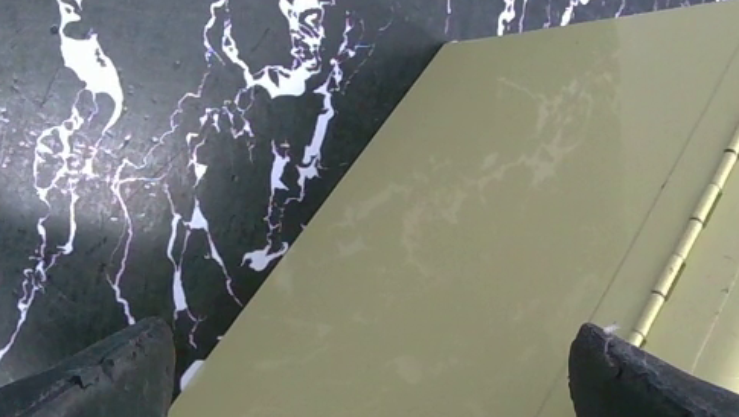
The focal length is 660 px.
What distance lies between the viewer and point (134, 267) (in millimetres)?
258

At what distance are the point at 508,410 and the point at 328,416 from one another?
6.6 centimetres

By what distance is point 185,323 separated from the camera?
0.273m

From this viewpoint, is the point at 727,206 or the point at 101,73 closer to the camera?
the point at 727,206

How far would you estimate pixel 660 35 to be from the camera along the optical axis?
23.7 centimetres

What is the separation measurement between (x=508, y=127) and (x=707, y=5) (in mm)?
80

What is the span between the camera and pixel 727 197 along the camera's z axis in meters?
0.177

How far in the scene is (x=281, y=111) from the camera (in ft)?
0.959

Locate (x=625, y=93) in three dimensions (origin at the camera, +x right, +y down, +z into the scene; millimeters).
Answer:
(88, -39, 228)

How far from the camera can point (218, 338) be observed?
28.3 centimetres

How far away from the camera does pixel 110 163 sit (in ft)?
0.821

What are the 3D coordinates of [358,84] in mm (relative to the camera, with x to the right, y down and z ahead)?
(-5, -58, 317)

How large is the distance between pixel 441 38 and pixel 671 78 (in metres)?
0.148

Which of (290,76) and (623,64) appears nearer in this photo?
(623,64)

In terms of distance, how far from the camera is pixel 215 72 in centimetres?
27.3

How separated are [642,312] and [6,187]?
0.208 meters

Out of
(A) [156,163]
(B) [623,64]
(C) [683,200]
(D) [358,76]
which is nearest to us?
(C) [683,200]

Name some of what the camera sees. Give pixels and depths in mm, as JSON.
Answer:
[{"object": "olive-green drawer box", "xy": [538, 309], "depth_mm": 188}]
